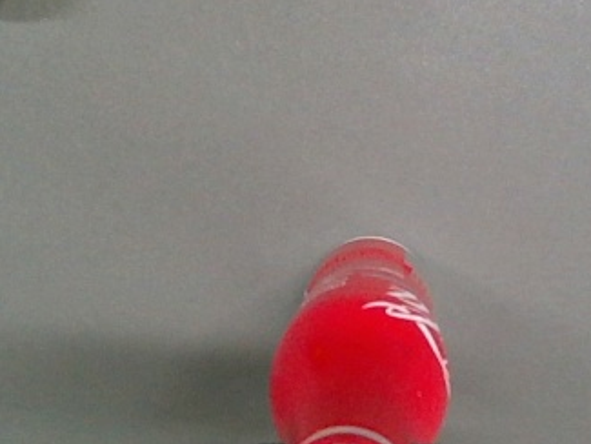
What's the depth of the surface at 268,357 in this frame? A rough figure will do.
Answer:
about 12 inches
Between the surface at 268,357 and the surface at 60,295, what's the distance? A rough figure will do.
Answer:
about 4 inches
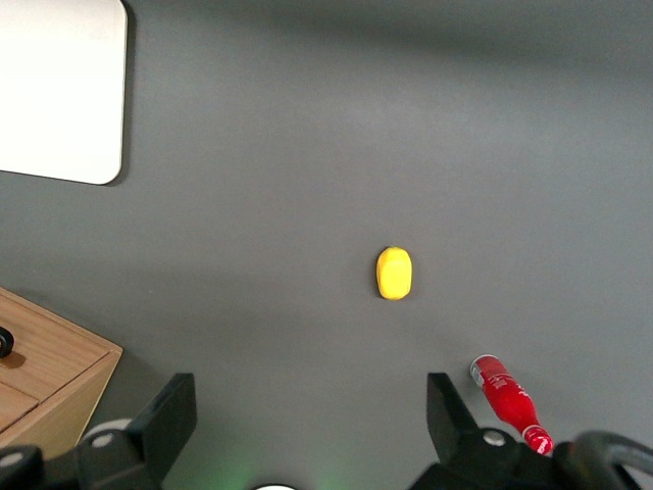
What's the depth of the surface at 440,128 in this frame? A rough figure will do.
Answer:
about 23 inches
Between the surface at 88,376 and the surface at 440,128, what's the distance? A rough figure will do.
Answer:
about 24 inches
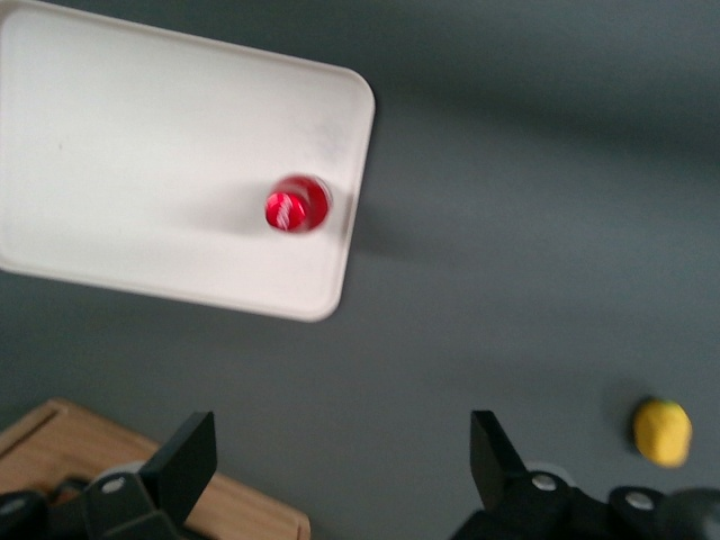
What's the depth of the surface at 456,106 in this frame? A rough figure will do.
Answer:
about 18 inches
Between the surface at 387,131 and the surface at 172,479, what's the distance? A rough figure will do.
Answer:
about 16 inches
